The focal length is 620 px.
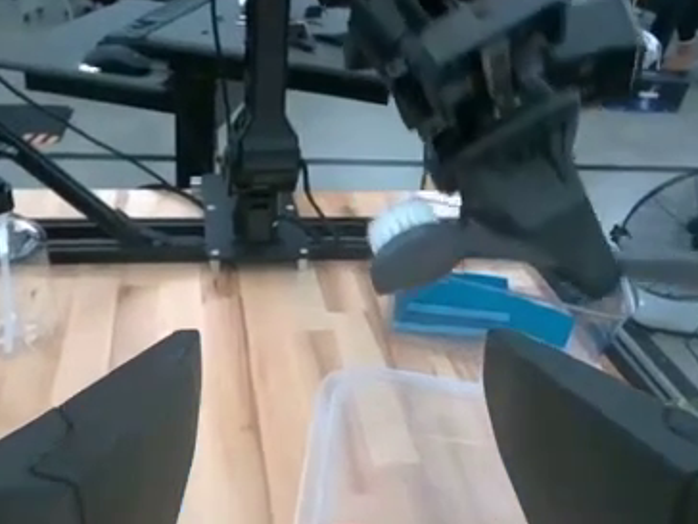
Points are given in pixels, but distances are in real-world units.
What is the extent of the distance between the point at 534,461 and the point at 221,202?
0.753 meters

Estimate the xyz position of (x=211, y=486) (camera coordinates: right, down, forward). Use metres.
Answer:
(-0.111, 0.180, 0.492)

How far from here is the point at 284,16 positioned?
60.9 centimetres

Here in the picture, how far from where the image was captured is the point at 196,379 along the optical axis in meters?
0.096

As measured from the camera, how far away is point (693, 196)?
2.044 metres

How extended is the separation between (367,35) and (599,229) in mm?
159

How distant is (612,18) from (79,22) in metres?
1.295

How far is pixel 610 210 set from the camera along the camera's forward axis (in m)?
2.917

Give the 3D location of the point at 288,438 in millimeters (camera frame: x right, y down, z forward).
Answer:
(-54, 154, 544)

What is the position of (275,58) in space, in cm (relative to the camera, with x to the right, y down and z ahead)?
(-7.7, -21.0, 63.0)

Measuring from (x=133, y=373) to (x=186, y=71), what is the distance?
1058mm

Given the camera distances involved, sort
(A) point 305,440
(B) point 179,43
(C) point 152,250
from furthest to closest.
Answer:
1. (B) point 179,43
2. (C) point 152,250
3. (A) point 305,440

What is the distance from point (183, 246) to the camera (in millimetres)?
729

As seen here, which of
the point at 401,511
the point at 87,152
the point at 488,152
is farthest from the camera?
the point at 87,152

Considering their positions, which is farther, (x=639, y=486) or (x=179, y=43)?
(x=179, y=43)

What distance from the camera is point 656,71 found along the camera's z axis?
164.15 inches

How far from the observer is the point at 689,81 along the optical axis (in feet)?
13.721

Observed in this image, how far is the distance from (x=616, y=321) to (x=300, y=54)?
0.649m

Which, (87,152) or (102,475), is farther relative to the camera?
(87,152)

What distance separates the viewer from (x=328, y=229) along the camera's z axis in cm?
81.6

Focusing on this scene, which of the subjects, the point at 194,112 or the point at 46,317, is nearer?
the point at 46,317

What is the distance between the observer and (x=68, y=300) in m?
0.648

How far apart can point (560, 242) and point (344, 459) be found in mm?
333
